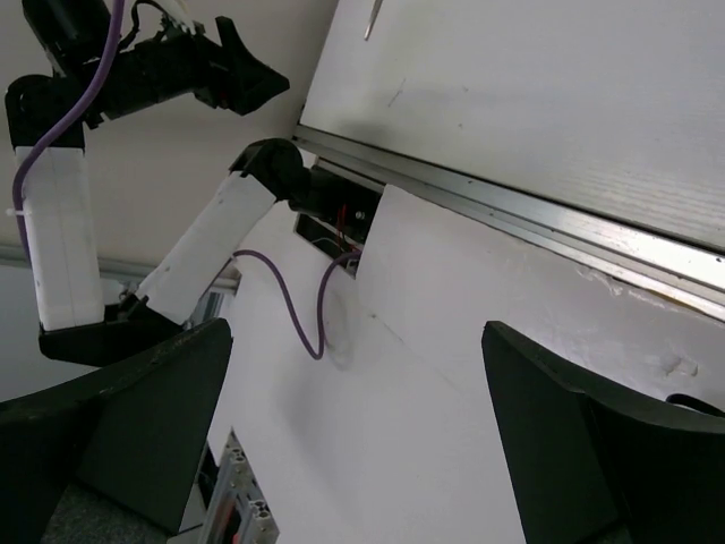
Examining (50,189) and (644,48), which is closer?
(644,48)

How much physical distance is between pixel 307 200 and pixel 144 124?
362 mm

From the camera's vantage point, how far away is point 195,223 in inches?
20.70

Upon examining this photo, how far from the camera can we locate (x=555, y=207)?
1.235 ft

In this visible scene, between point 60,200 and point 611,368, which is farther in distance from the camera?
point 60,200

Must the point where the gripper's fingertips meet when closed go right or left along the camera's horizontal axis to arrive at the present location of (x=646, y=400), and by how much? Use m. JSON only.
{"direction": "right", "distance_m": 0.056}

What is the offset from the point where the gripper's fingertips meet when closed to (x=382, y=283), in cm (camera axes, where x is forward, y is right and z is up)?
(38.9, 1.7, 0.1)

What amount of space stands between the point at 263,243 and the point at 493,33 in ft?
1.796

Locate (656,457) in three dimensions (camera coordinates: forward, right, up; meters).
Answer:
(0.058, 0.037, -0.025)

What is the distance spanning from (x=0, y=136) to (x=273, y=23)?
45.7cm

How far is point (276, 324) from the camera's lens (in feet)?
2.463

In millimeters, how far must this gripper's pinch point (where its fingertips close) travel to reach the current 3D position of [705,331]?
249

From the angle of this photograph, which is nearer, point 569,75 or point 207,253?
point 569,75

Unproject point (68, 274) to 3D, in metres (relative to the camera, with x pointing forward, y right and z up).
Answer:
(0.434, -0.300, -0.006)

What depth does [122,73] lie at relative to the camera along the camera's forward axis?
441 mm

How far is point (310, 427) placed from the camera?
2.034 ft

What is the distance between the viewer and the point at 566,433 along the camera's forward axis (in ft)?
0.276

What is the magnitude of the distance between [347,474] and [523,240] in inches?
13.99

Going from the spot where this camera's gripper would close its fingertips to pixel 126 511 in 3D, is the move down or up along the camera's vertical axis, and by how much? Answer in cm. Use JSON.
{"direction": "down", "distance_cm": 2.9}

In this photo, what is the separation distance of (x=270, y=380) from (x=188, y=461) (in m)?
0.653

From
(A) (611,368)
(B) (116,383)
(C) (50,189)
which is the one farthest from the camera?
(C) (50,189)

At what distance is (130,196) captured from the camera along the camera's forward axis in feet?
2.516

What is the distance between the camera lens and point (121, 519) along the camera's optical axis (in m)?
0.086

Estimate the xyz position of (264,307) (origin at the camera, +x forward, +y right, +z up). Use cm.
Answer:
(79.9, -19.4, -7.0)

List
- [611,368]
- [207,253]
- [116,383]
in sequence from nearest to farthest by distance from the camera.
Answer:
[116,383]
[611,368]
[207,253]

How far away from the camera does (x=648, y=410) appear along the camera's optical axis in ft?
0.239

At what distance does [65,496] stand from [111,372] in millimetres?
29
